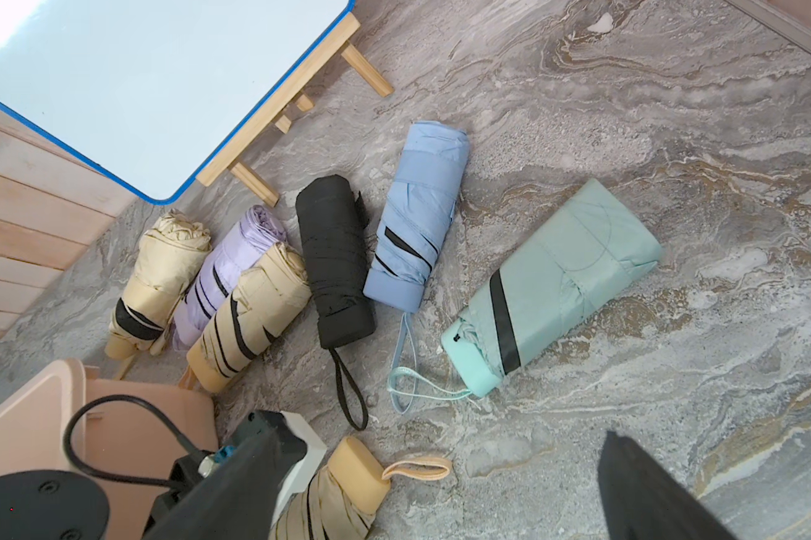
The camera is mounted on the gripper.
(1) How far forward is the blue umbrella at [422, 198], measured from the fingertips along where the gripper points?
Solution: Around 26.6 centimeters
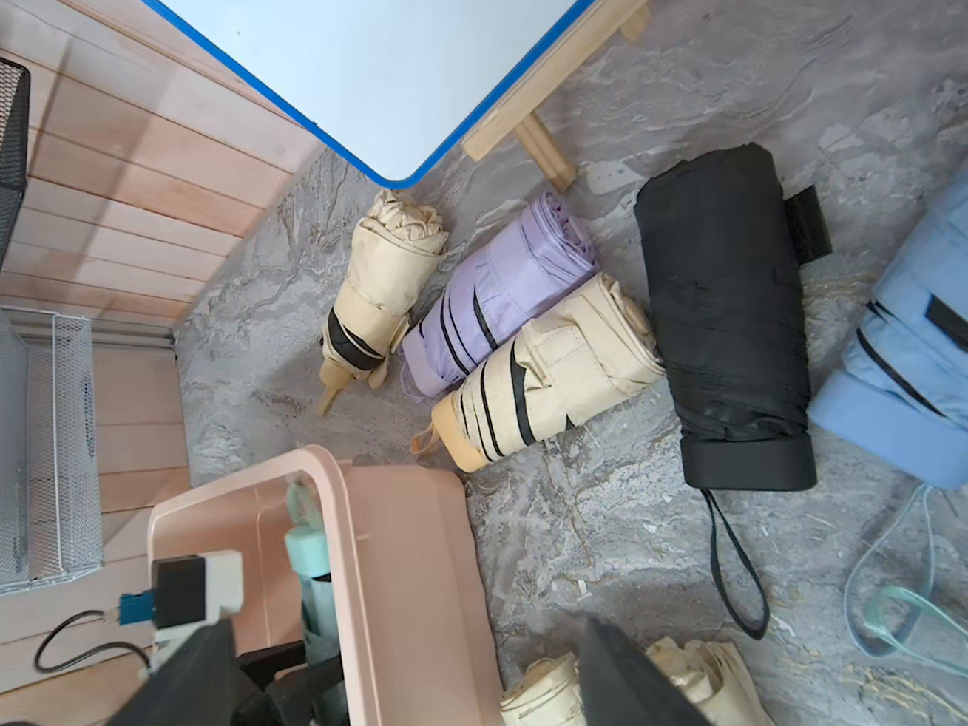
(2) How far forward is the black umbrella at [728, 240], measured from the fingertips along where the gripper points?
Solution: Around 17.5 centimeters
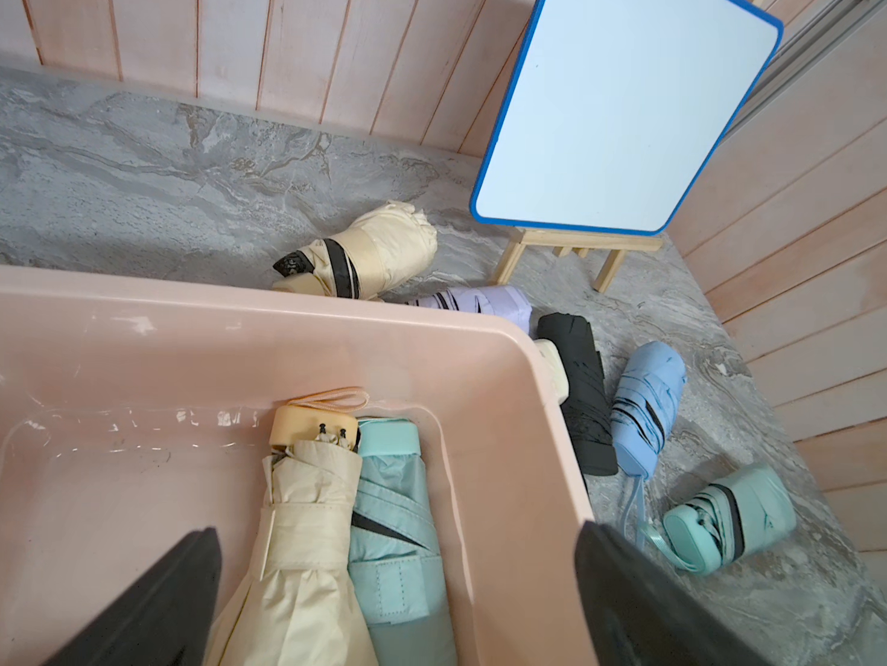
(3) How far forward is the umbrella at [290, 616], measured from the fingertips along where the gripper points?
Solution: Around 5.1 centimeters
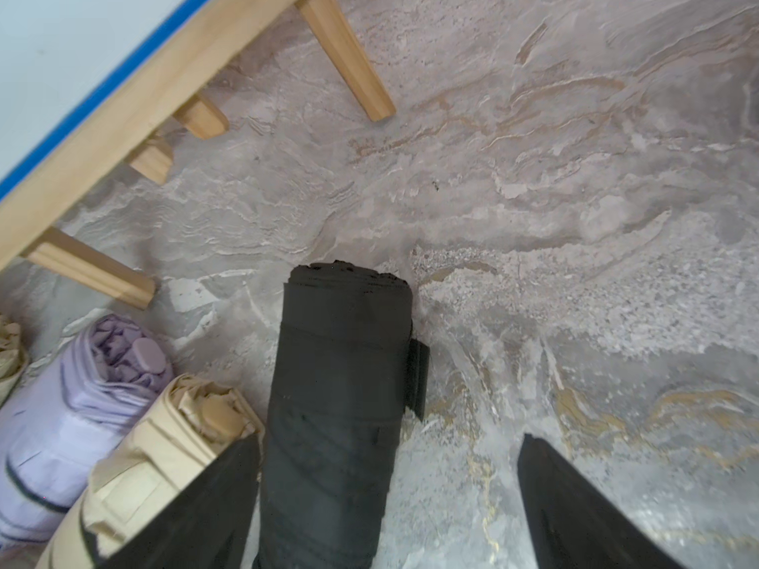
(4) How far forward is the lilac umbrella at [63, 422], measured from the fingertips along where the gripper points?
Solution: Around 5.2 centimeters
